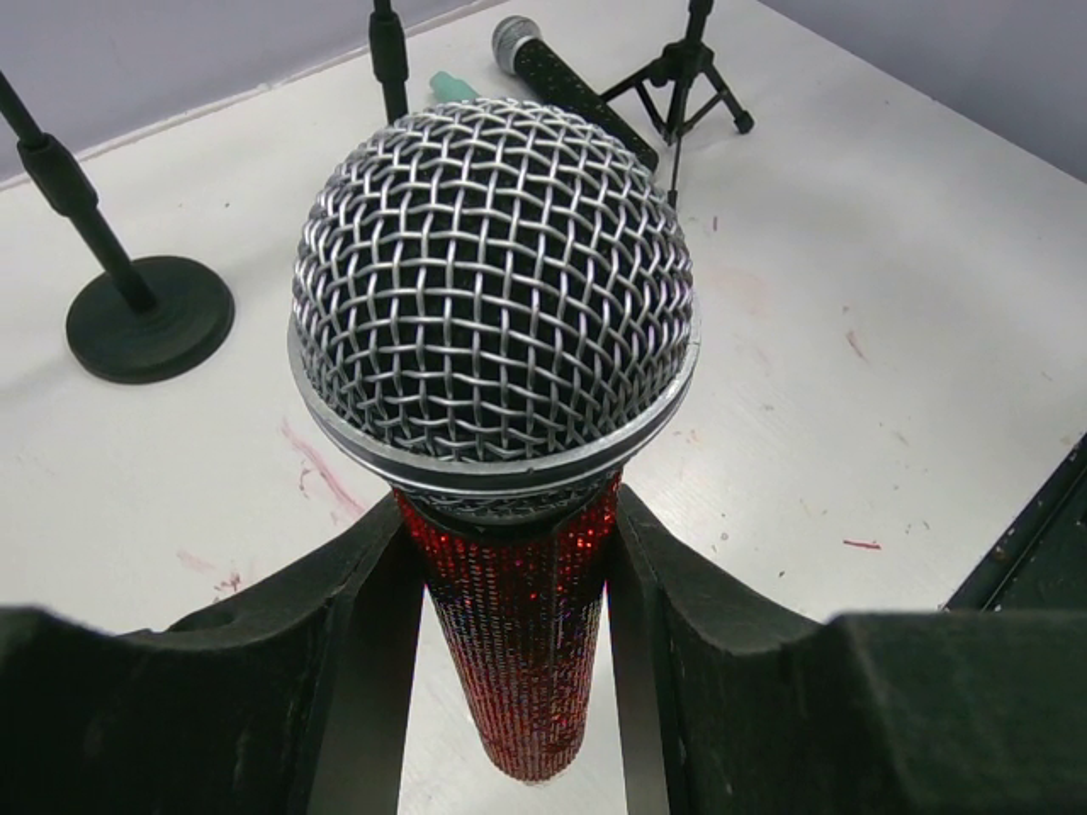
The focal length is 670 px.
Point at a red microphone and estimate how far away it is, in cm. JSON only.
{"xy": [496, 326], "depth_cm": 6.9}
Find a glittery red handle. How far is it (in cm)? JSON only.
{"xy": [518, 603], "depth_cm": 11.4}
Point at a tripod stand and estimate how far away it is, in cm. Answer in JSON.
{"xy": [685, 60], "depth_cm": 53.7}
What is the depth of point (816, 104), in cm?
67.1
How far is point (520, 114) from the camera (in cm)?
7.7
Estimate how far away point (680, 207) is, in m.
0.58
